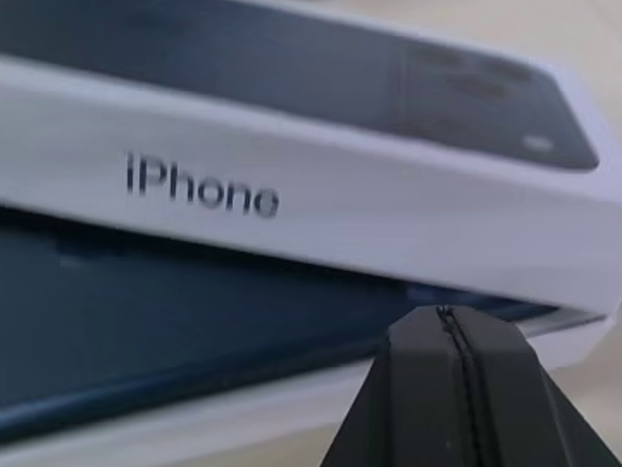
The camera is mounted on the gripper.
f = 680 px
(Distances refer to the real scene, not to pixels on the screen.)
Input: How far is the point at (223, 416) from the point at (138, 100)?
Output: Around 0.058 m.
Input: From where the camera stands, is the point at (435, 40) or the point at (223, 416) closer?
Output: The point at (223, 416).
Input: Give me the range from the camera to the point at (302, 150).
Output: Around 0.120 m.
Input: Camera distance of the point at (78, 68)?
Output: Around 0.126 m.
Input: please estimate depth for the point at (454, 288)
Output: Around 0.129 m.
